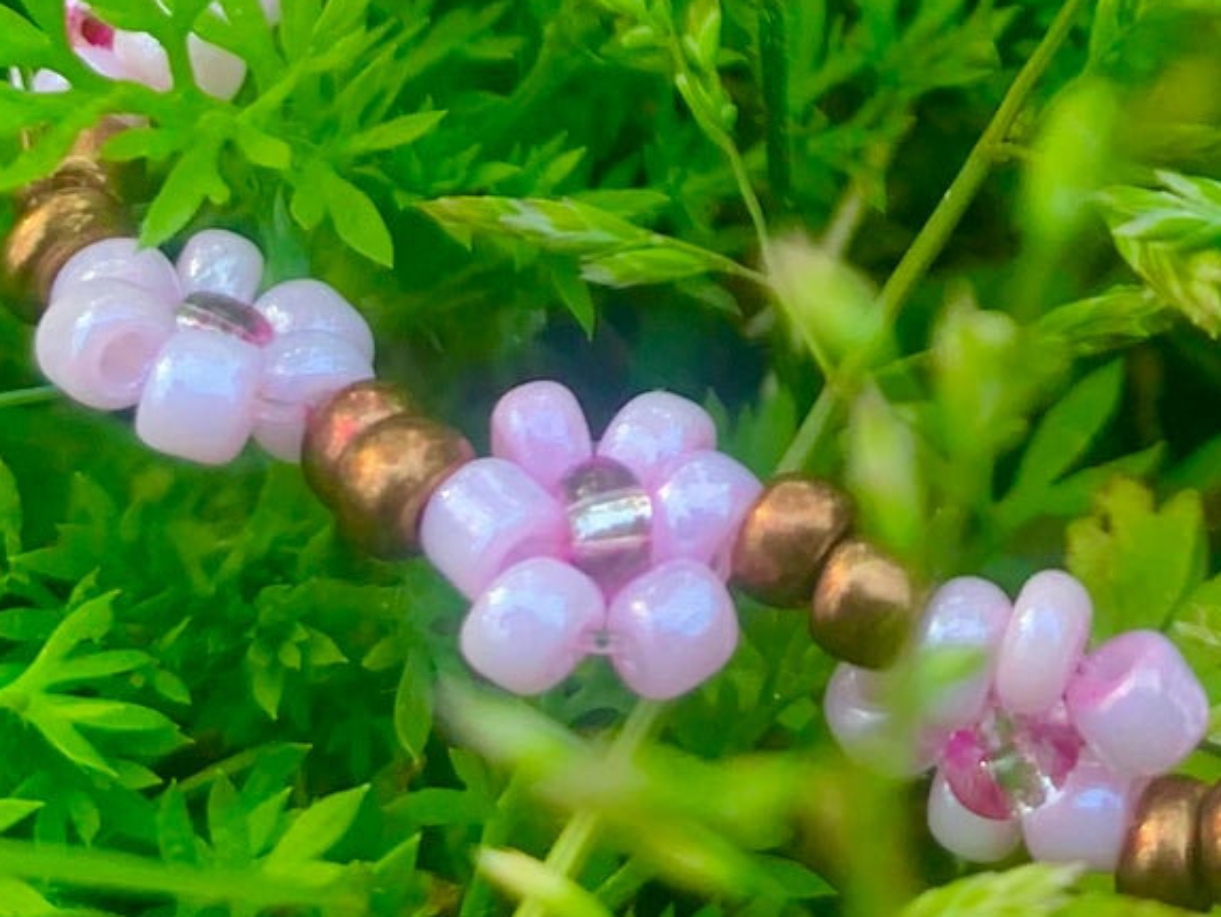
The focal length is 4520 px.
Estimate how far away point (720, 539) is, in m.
0.126
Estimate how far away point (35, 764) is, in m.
0.124
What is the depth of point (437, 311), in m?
0.136
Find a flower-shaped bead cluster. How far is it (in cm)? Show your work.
Location: (1024, 720)
Edges: (824, 698), (1202, 739)
Apparent size = √((1202 − 824)² + (739 − 698)²) = 380 px
Physical size ≈ 1.1 cm
Distance = focal length × physical size / apparent size = 4520 × 1.1 / 380 = 13.1 cm
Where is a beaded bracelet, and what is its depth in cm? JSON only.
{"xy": [783, 541], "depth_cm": 12.5}
